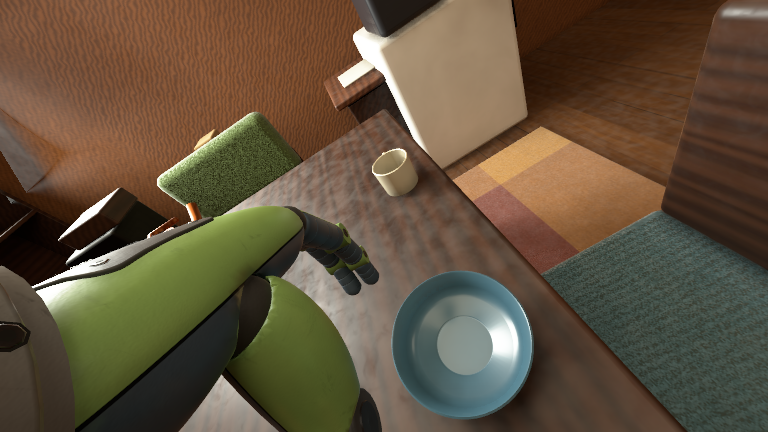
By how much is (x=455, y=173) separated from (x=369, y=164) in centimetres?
107.8

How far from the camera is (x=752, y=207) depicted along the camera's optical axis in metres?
0.482

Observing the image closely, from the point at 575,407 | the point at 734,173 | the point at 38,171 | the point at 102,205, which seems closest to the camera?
the point at 575,407

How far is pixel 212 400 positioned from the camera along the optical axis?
1.756 ft

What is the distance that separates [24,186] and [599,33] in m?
4.122

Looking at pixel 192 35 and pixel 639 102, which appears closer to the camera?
pixel 639 102

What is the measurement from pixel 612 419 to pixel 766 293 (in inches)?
20.71

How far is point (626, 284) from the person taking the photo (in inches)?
24.26

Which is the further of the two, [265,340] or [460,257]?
[460,257]

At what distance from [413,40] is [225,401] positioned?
1.499 metres

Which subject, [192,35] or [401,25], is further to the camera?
[192,35]

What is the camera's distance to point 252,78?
73.26 inches

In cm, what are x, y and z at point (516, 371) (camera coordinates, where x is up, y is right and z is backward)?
(-18.1, 15.5, -32.5)

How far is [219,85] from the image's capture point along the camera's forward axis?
183.4cm

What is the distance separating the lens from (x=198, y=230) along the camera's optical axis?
3.08 inches

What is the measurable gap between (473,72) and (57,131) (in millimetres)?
2553

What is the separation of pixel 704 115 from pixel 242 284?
2.385 feet

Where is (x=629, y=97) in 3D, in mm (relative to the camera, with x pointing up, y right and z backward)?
(642, 1331, -1509)

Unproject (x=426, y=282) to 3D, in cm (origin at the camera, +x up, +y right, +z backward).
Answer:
(-10.1, 6.5, -42.3)

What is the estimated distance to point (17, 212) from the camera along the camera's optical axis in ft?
6.106

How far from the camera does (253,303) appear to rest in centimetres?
7.1

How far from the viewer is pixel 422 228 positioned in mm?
564

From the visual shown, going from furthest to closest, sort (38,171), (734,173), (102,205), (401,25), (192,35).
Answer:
(38,171), (192,35), (102,205), (401,25), (734,173)
